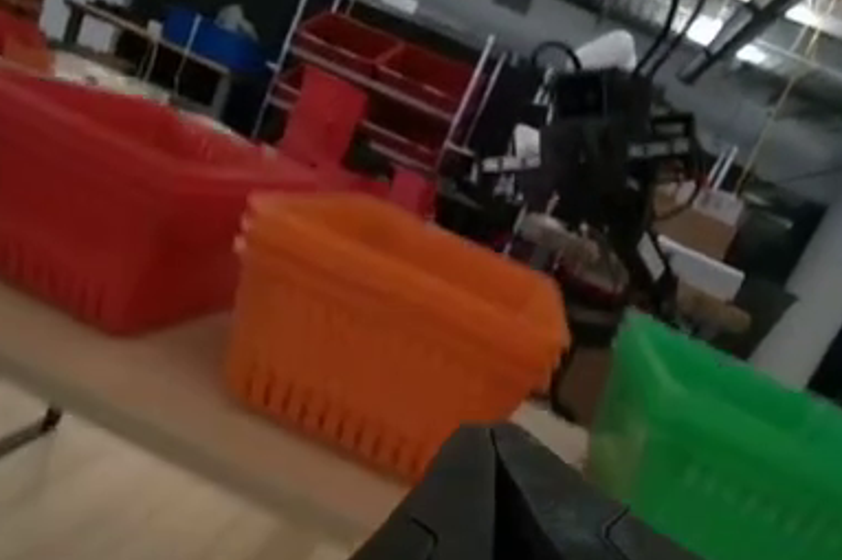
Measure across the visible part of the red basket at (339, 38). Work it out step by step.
Actual size ≈ 61.0 cm
Edge pixels: (302, 24), (381, 57)
Size in the image = √((381 − 302)² + (57 − 24)²) = 86 px
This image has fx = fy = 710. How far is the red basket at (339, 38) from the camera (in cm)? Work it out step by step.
Depth = focal length × actual size ÷ size in the image = 710 × 61.0 ÷ 86 = 503.6 cm
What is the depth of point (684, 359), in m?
0.361
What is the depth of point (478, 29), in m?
4.970
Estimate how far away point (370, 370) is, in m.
0.241
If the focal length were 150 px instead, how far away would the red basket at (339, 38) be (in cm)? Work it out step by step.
Depth = focal length × actual size ÷ size in the image = 150 × 61.0 ÷ 86 = 106.4 cm
